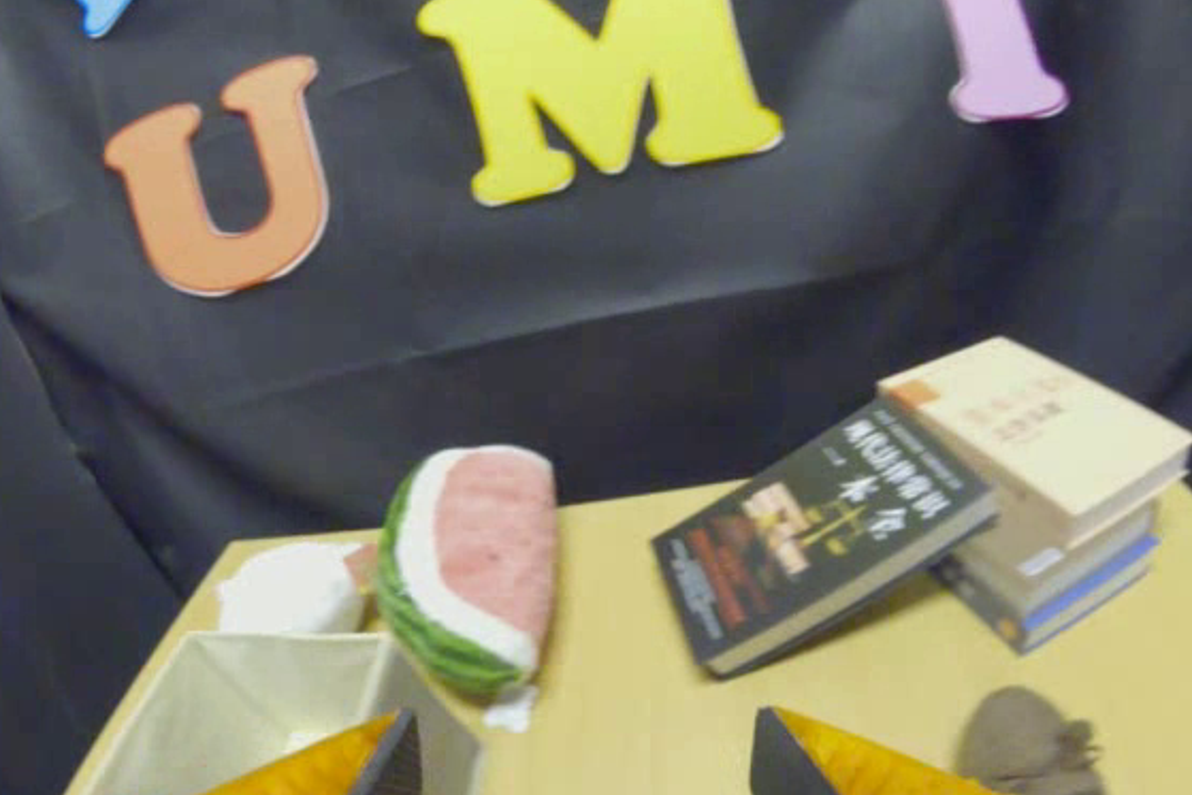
Looking at the watermelon-slice plush at (463, 561), how wide is it? Tell me briefly.
In reality, the watermelon-slice plush at (463, 561) is 0.147 m wide.
How much distance separates the camera from the watermelon-slice plush at (463, 561)? Tell me briefly.
The watermelon-slice plush at (463, 561) sits 0.529 m from the camera.
